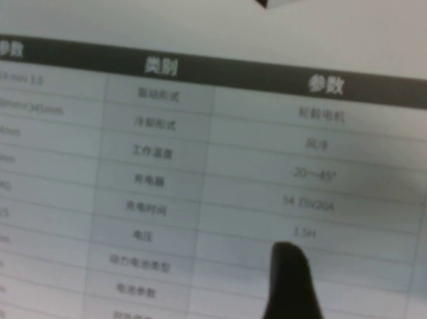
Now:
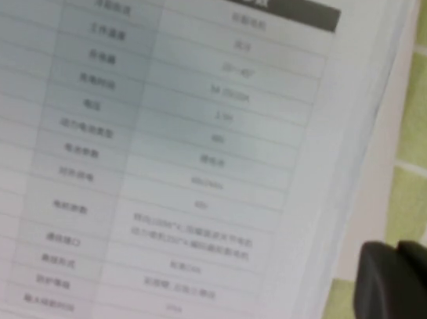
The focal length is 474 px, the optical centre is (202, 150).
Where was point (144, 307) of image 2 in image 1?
out of view
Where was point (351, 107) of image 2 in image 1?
out of view
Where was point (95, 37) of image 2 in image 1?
[140, 161]
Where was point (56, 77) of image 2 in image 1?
[102, 213]
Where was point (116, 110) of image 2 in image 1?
[174, 242]
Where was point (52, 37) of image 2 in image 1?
[94, 168]
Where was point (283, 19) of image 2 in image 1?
[365, 104]
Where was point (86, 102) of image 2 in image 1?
[139, 237]
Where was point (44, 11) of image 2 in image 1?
[82, 141]
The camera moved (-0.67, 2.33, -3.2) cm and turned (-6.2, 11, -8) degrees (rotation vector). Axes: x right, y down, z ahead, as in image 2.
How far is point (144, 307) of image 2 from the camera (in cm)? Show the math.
Same point in image 1: out of view, so can't triangulate
Depth ≈ 18.3 cm
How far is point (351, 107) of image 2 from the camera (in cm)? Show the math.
Same point in image 1: out of view, so can't triangulate
Depth ≈ 17.0 cm
